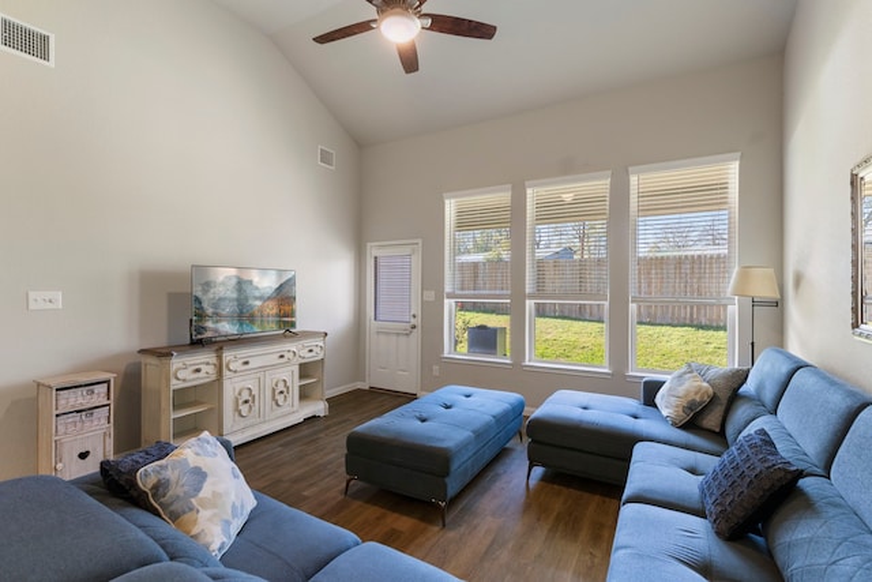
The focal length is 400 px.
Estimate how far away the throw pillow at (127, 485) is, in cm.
132.9
